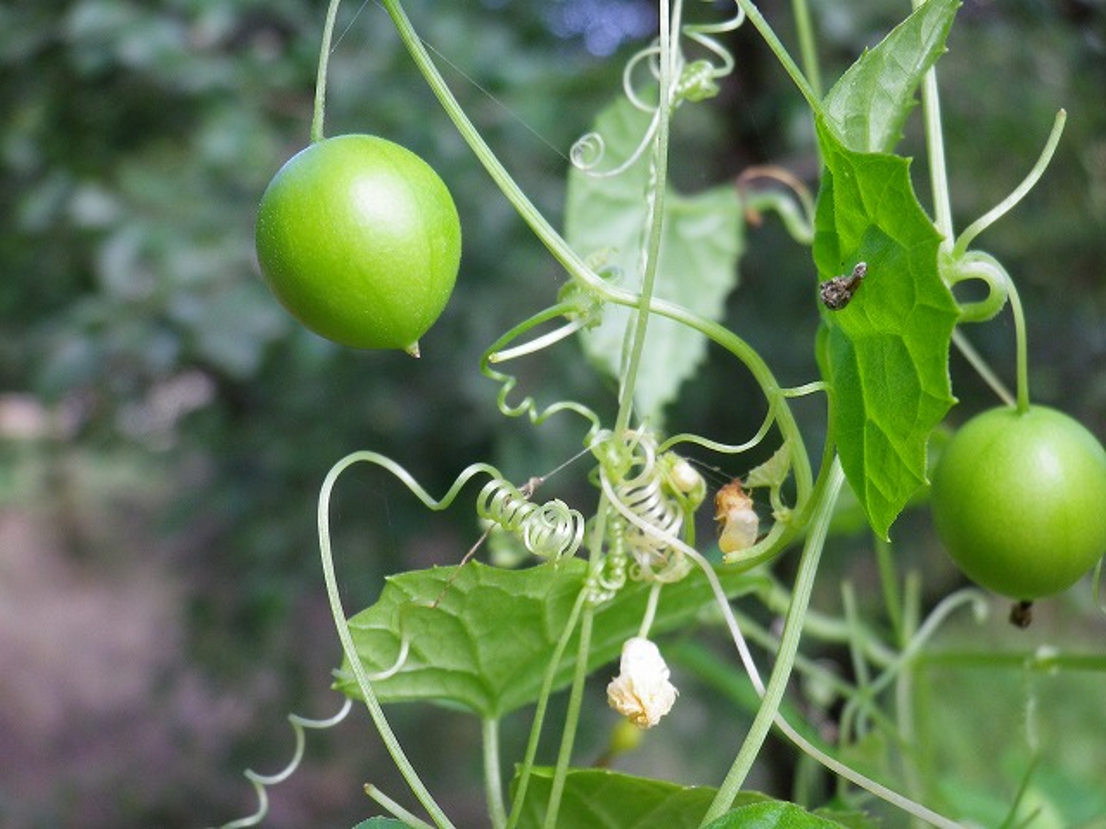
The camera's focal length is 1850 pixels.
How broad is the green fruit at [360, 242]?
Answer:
1.3 cm
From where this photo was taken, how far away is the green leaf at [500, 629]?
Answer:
13.4 cm
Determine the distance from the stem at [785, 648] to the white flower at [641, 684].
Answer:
1.0 cm
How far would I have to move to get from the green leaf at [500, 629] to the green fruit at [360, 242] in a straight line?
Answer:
3.3 cm
